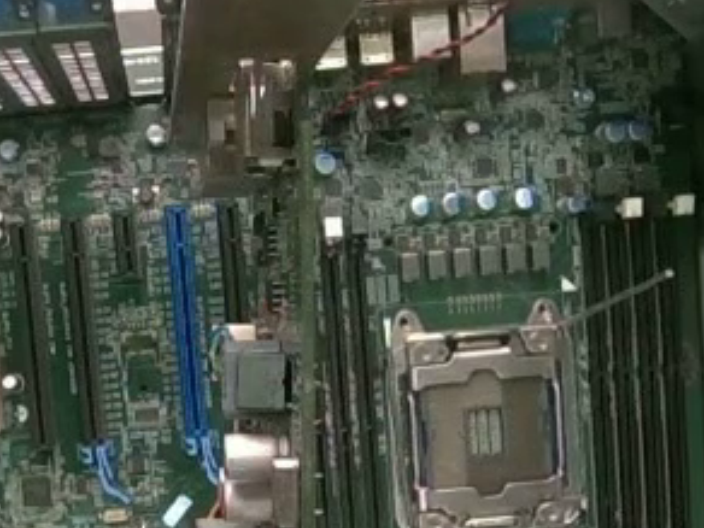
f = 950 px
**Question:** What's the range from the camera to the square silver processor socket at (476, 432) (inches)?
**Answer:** Approx. 15.3 inches

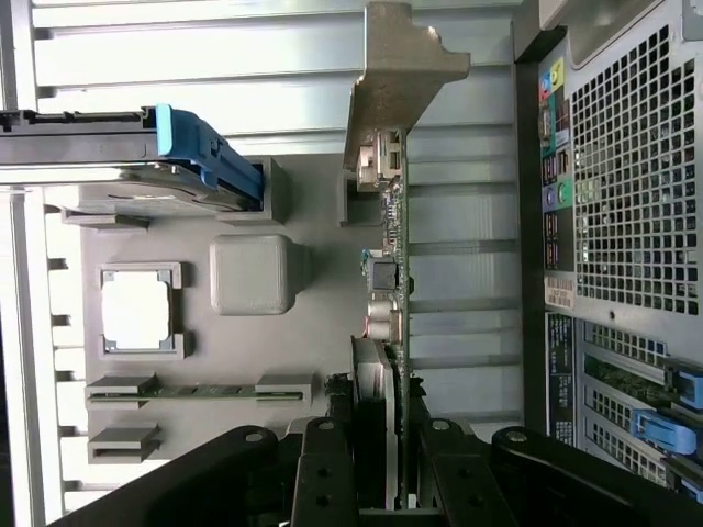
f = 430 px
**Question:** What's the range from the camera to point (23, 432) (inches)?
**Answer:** Approx. 12.0 inches

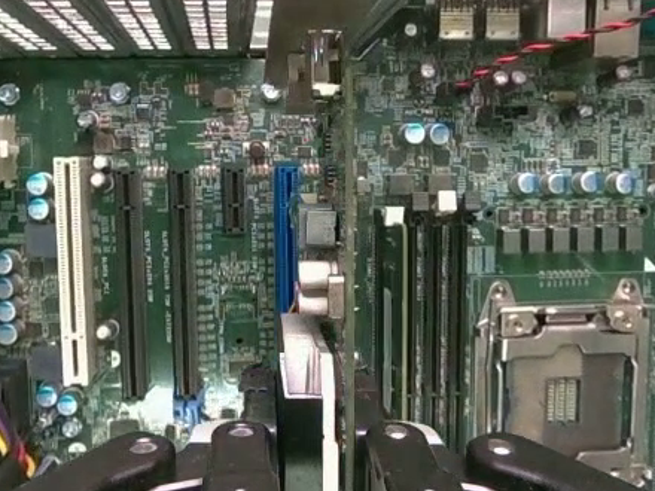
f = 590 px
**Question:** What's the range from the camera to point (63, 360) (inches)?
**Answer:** Approx. 8.3 inches

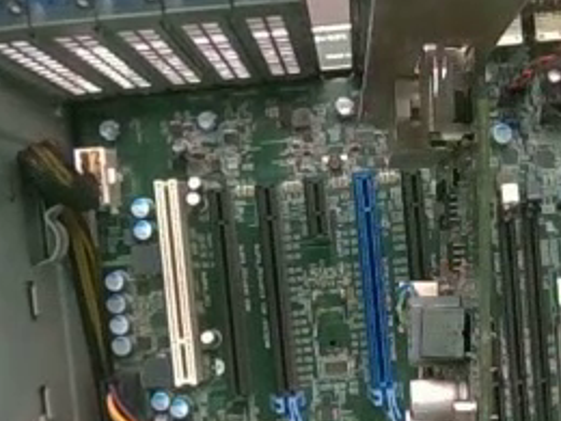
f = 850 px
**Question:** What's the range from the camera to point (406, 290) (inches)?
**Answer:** Approx. 14.0 inches

